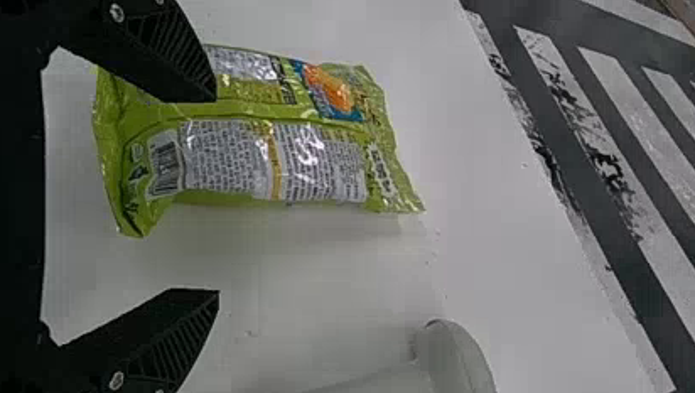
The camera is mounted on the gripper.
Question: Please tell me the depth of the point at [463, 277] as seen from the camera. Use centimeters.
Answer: It's 32.7 cm away.

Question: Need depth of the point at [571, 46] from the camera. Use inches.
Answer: It's roughly 111.7 in from the lens.

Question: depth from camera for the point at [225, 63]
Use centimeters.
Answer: That's 26.2 cm.

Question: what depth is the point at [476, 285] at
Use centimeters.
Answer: I'd say 33.0 cm.

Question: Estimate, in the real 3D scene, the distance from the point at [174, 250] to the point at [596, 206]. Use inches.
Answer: Around 85.3 in.

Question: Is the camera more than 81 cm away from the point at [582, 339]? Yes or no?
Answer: No.

